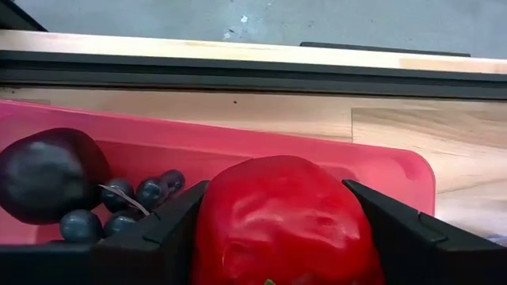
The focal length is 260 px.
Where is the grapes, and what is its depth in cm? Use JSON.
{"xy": [119, 207], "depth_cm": 14.3}
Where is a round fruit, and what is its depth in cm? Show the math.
Location: (48, 174)
Endpoints: (55, 129), (55, 222)
Span in the image = 222 - 129 = 93 px
Actual span ≈ 5.1 cm
Distance from the camera = focal length * actual span / span in the image = 260 * 5.1 / 93 = 14.3 cm
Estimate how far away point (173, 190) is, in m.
0.167
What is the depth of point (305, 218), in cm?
7.0
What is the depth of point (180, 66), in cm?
18.4
